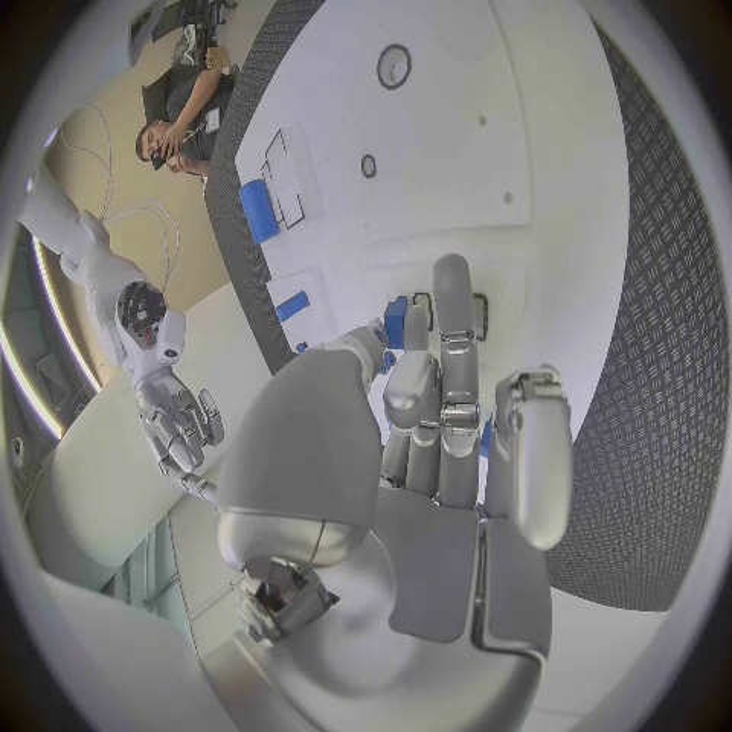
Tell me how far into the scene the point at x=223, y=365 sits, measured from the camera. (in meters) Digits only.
1.201
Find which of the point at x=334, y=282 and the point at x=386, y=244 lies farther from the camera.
point at x=334, y=282
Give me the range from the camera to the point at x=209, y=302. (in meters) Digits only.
1.052
